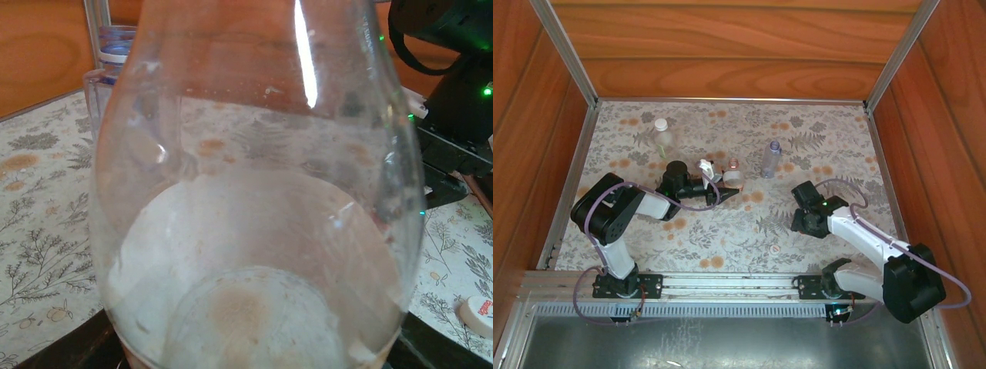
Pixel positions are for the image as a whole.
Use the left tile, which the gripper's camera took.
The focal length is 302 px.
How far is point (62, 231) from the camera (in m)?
0.284
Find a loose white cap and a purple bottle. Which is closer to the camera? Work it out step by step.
Loose white cap: at (477, 315), depth ~ 23.0 cm
Purple bottle: at (108, 62), depth ~ 17.7 cm
Depths: 17.7 < 23.0
Closer to the camera: purple bottle
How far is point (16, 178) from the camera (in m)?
0.348
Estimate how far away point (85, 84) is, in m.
0.182
